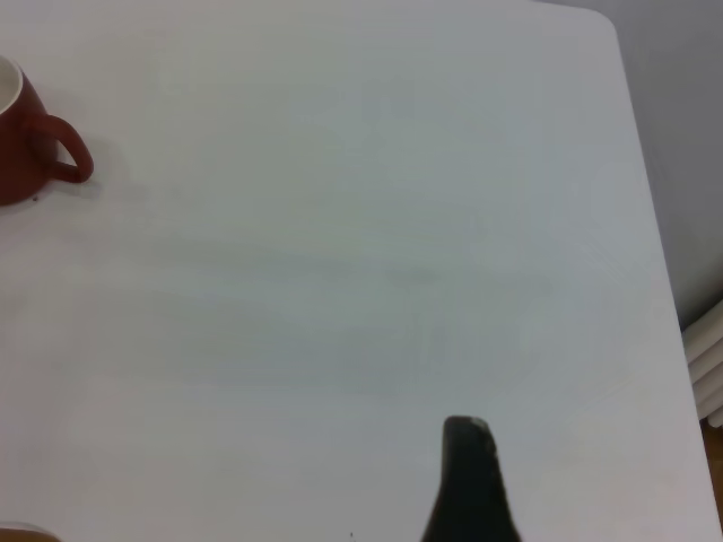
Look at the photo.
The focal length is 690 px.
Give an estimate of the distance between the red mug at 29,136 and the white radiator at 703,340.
Straight line: 45.3 inches.
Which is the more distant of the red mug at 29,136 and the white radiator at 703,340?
The white radiator is farther.
